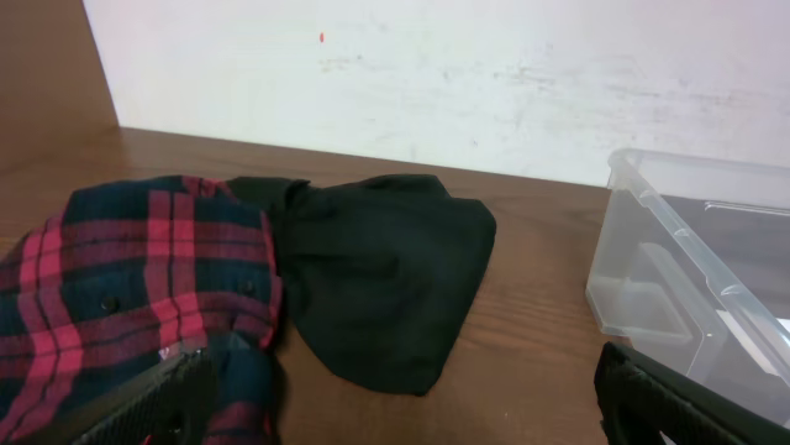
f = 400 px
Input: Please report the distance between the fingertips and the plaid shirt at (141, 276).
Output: Roughly 0.215 m.
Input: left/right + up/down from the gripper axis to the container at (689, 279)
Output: Right by 0.173 m, then down by 0.061 m.
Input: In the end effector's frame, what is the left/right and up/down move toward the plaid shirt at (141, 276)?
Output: Left by 0.156 m, then down by 0.064 m.
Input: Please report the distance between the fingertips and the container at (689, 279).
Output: Roughly 0.222 m.
